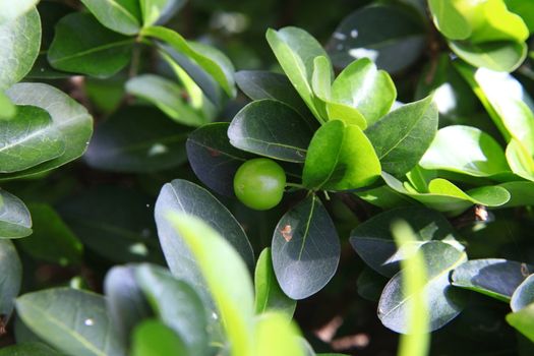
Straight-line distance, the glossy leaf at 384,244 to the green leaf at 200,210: 3 inches.
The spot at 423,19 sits 18 inches from the camera.
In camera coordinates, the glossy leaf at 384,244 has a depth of 14 inches.
